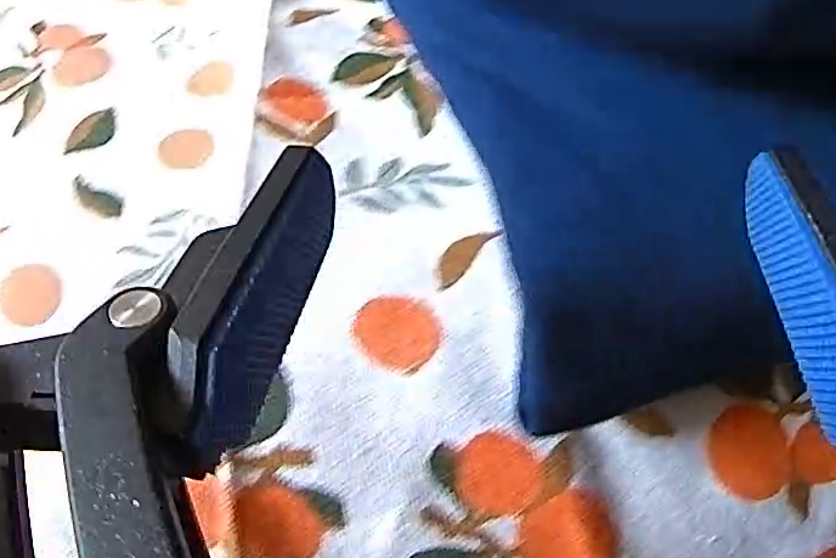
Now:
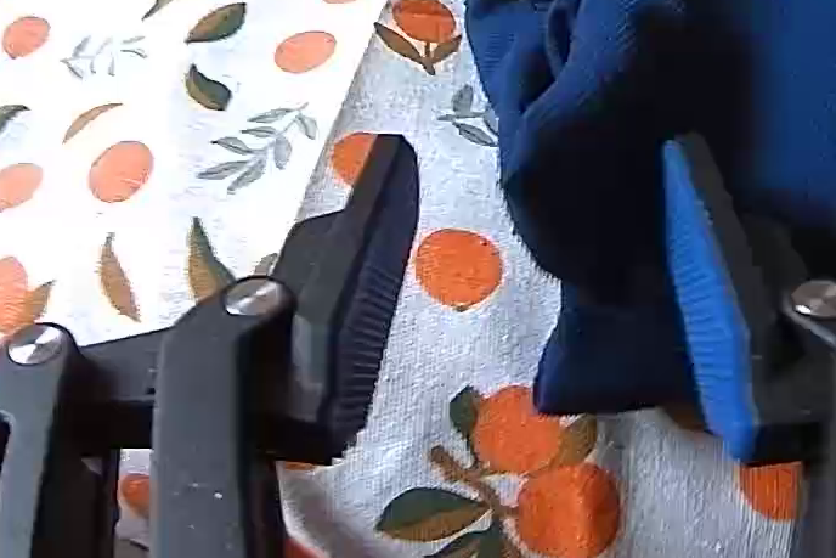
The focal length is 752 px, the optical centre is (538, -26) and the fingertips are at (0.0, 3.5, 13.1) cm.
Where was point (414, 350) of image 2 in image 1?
[378, 420]
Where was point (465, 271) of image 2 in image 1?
[406, 335]
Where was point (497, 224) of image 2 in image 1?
[422, 284]
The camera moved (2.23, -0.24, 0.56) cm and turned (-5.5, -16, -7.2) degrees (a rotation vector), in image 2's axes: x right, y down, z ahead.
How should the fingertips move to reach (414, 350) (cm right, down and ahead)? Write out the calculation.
In image 1: (378, 420)
Lens distortion: too large to triangulate
Estimated depth: about 14.9 cm
Right of the camera: about -2.7 cm
Down from the camera: about 8.3 cm
Offset = (right, down, depth) - fingertips = (-2.7, 8.3, 14.9) - (0.0, 3.5, 13.1) = (-2.7, 4.8, 1.8) cm
Would the fingertips close on that exact spot? no
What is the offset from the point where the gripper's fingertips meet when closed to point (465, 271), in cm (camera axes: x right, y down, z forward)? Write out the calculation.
In image 1: (406, 335)
Lens distortion: too large to triangulate
Estimated depth: about 16.3 cm
Right of the camera: about -1.7 cm
Down from the camera: about 6.8 cm
Offset = (right, down, depth) - fingertips = (-1.7, 6.8, 16.3) - (0.0, 3.5, 13.1) = (-1.7, 3.3, 3.2) cm
Would the fingertips close on that exact spot? no
